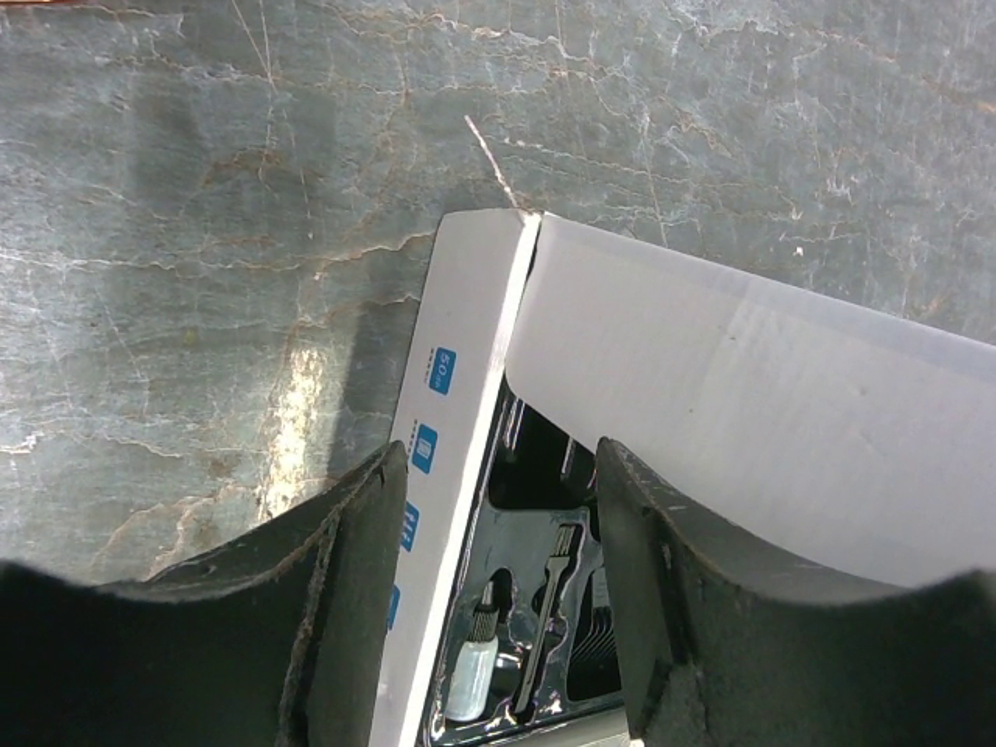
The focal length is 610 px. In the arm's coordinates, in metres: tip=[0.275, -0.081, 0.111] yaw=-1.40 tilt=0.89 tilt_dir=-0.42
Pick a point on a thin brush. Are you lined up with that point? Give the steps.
Thin brush: at (557, 561)
Going straight down, the gripper lands at: (349, 385)
Offset right in the image ≈ 0.064 m
Offset up in the image ≈ -0.070 m
Image right, in the arm's axes = (cos(yaw), sin(yaw)) = (cos(-1.40), sin(-1.40)) = (0.170, -0.985)
Image up, in the arm's axes = (-sin(yaw), cos(yaw)) = (0.985, 0.170)
Move = offset right × image right + offset up × image up = 0.064 × (0.170, -0.985) + (-0.070) × (0.985, 0.170) = (-0.058, -0.075) m
Target = tip + move = (0.275, -0.081) + (-0.058, -0.075) = (0.217, -0.156) m
Length of the move = √((-0.058)² + (-0.075)²) = 0.095 m
Lined up (within 0.02 m)? 0.095 ≥ 0.02, so no
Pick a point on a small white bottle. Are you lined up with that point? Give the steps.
Small white bottle: at (478, 652)
Going straight down, the gripper lands at: (349, 385)
Offset right in the image ≈ 0.025 m
Offset up in the image ≈ -0.095 m
Image right, in the arm's axes = (cos(yaw), sin(yaw)) = (cos(-1.40), sin(-1.40)) = (0.170, -0.985)
Image up, in the arm's axes = (-sin(yaw), cos(yaw)) = (0.985, 0.170)
Move = offset right × image right + offset up × image up = 0.025 × (0.170, -0.985) + (-0.095) × (0.985, 0.170) = (-0.089, -0.041) m
Target = tip + move = (0.275, -0.081) + (-0.089, -0.041) = (0.186, -0.122) m
Length of the move = √((-0.089)² + (-0.041)²) = 0.098 m
Lined up (within 0.02 m)? 0.098 ≥ 0.02, so no
